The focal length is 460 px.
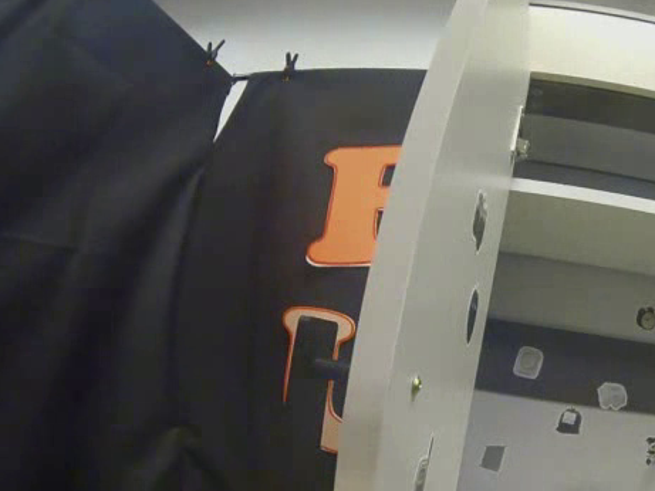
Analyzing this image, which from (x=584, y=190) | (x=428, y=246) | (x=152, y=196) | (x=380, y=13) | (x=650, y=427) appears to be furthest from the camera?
(x=380, y=13)

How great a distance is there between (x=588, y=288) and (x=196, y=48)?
1042 millimetres

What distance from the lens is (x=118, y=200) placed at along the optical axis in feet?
2.602

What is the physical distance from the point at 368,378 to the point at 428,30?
1.163m

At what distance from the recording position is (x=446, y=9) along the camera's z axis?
1.064 m

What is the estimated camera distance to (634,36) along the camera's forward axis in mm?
411

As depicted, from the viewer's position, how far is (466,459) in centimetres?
54.9

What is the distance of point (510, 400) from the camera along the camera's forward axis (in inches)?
21.78

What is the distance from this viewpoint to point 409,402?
6.22 inches

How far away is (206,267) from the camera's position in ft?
3.011

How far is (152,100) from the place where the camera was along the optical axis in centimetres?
87.2

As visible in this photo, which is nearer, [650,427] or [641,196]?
[650,427]

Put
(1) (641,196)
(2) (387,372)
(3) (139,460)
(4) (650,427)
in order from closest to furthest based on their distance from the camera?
(2) (387,372) → (4) (650,427) → (1) (641,196) → (3) (139,460)

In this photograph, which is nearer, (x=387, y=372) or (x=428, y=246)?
(x=387, y=372)

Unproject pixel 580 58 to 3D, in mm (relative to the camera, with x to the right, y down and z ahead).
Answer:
(255, -258, 423)

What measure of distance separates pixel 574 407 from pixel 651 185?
415mm

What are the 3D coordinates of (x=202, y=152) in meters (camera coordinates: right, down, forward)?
(-0.297, -0.243, 1.002)

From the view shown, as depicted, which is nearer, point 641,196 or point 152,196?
point 641,196

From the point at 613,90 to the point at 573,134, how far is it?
0.424ft

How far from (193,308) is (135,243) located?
189mm

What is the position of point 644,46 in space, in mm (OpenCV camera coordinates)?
(333, -299, 402)

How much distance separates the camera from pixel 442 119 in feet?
0.523

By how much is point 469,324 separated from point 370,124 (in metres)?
0.776
